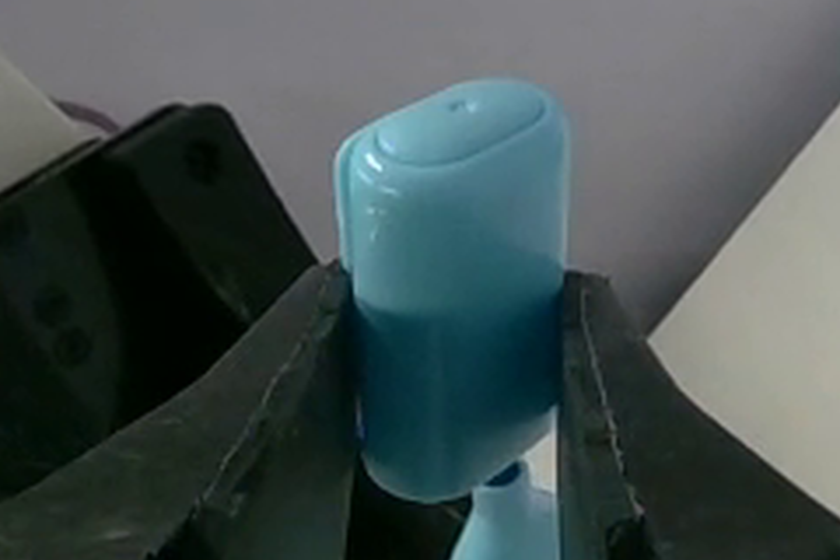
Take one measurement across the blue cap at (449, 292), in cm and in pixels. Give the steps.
Real size ≈ 2.0 cm
Edge pixels: (355, 292), (558, 292)
Size in the image = 558 - 355 = 203 px
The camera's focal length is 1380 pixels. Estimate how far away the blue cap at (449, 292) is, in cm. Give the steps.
Depth = focal length × real size / size in the image = 1380 × 2.0 / 203 = 13.6 cm
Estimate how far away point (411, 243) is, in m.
0.13
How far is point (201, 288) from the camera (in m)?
0.23
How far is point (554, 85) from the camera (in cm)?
82.8
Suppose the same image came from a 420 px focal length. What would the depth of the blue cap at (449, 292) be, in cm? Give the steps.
Depth = focal length × real size / size in the image = 420 × 2.0 / 203 = 4.1 cm
